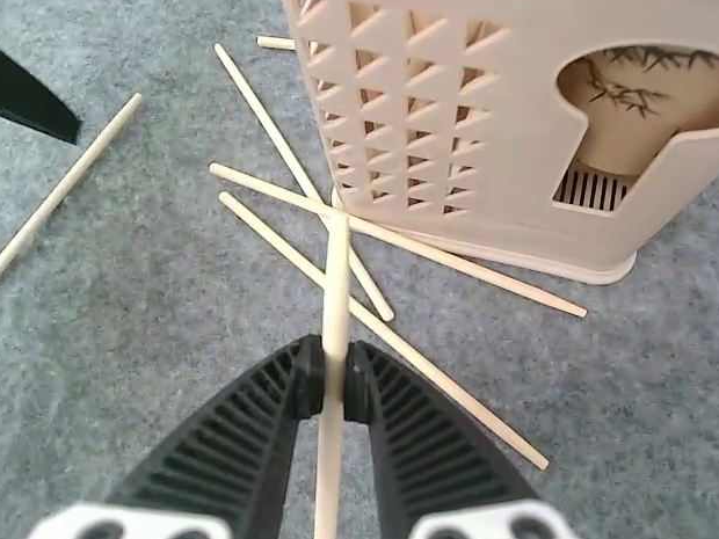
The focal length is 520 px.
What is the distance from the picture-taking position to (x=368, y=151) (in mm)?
195

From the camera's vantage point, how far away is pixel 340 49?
15.0 centimetres

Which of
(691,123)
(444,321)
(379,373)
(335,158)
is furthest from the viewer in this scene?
(444,321)

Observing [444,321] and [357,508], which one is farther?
[444,321]

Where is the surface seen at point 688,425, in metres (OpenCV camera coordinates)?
(0.132, 0.063, 0.207)

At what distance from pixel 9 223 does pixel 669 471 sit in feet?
1.069

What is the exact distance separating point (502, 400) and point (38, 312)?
0.217 meters

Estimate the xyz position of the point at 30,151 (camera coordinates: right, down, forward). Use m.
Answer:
(-0.180, -0.065, 0.292)

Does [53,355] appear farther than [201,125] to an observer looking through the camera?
No

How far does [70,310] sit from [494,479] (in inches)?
9.07

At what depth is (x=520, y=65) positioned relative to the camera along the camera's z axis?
0.447 ft

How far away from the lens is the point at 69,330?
0.814ft

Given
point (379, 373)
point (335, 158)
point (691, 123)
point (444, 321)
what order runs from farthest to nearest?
1. point (444, 321)
2. point (335, 158)
3. point (691, 123)
4. point (379, 373)

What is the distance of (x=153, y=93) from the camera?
0.990ft

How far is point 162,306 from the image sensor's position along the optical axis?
24.9 cm

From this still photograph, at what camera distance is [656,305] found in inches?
8.94

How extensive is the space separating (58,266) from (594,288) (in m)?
0.255

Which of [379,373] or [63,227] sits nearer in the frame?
[379,373]

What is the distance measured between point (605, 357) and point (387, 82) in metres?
0.149

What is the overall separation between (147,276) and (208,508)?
0.638ft

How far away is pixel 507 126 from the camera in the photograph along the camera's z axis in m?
0.159

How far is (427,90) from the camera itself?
0.155 m

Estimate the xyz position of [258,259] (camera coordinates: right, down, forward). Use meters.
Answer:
(-0.049, -0.005, 0.254)
